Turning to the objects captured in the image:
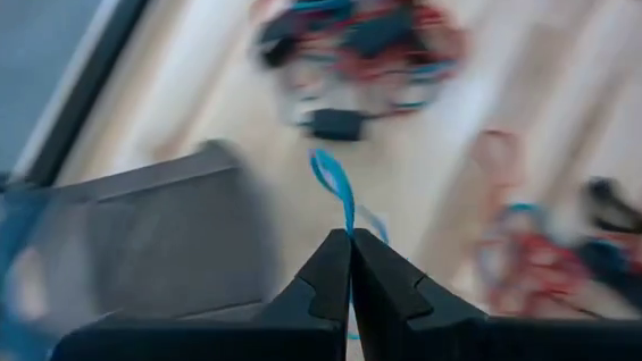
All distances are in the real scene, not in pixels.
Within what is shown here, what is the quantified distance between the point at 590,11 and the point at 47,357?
1.828ft

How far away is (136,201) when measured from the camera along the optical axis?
1.100 ft

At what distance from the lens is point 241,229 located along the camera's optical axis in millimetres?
324

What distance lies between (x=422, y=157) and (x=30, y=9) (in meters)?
1.226

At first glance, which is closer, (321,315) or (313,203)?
(321,315)

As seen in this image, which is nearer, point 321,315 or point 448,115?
point 321,315

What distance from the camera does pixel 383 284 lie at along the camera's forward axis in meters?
0.071

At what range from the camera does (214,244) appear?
1.067ft

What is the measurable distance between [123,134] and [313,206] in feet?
0.628

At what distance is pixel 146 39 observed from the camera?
346mm

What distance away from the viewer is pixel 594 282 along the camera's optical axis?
0.285 m

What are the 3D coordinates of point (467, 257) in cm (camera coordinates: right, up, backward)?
(12.0, -6.3, -30.1)

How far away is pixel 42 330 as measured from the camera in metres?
0.333

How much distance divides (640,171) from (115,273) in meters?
0.453

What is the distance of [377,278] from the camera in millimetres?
74

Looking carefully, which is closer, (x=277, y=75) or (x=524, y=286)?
(x=524, y=286)

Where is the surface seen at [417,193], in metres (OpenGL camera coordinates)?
(0.081, -0.011, -0.309)

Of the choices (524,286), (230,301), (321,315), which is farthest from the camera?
(230,301)

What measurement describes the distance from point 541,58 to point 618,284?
0.622 feet

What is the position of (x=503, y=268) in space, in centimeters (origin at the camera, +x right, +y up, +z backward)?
(14.7, -7.1, -29.6)

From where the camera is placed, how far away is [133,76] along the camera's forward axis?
1.132 ft

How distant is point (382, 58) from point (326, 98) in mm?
57

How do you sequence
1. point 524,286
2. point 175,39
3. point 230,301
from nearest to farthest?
point 524,286
point 230,301
point 175,39
